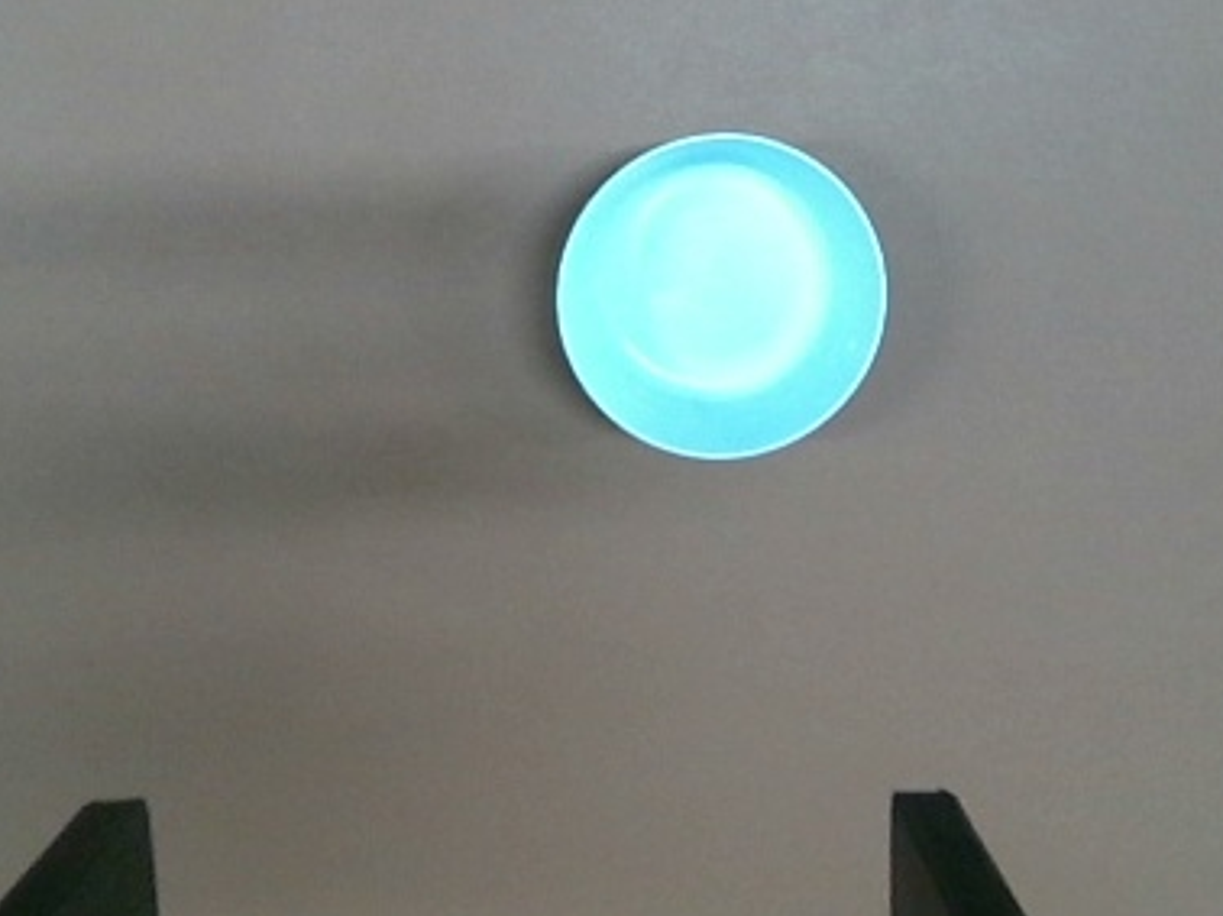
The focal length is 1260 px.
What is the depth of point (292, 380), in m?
0.507
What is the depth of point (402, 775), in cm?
54.3
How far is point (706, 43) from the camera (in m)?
0.477
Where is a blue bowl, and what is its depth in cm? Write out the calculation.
Location: (723, 267)
Edges: (558, 296), (884, 296)
Size in pixels = 884 - 558 = 326 px
Real size ≈ 12.4 cm
Depth = focal length × real size / size in pixels = 1260 × 12.4 / 326 = 47.9 cm
